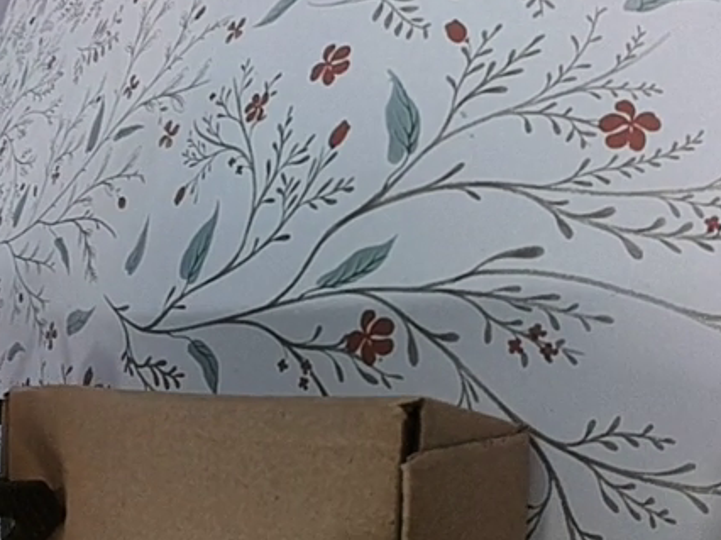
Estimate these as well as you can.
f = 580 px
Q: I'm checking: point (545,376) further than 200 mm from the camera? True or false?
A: false
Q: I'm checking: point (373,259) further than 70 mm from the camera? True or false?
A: true
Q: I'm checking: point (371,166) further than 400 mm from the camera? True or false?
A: false
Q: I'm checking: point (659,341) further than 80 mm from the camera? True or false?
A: true
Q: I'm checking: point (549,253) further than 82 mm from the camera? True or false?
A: true
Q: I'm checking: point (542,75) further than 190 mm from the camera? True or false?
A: false
